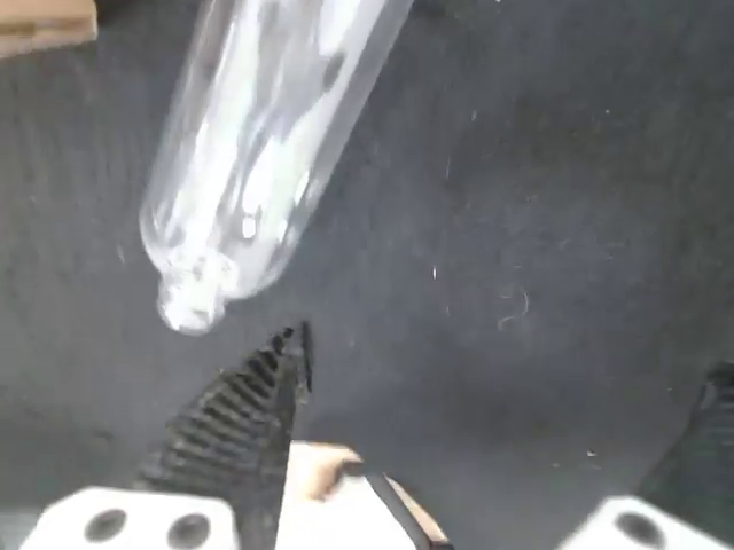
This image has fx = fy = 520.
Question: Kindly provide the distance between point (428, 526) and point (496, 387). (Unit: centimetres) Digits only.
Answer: 7.8

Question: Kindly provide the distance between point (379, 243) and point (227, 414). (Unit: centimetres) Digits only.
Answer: 8.2

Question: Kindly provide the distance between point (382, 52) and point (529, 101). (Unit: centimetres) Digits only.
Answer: 4.2

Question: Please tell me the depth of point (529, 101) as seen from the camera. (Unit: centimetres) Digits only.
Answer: 14.3

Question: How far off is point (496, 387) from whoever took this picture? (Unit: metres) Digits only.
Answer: 0.186

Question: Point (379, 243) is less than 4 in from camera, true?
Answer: no

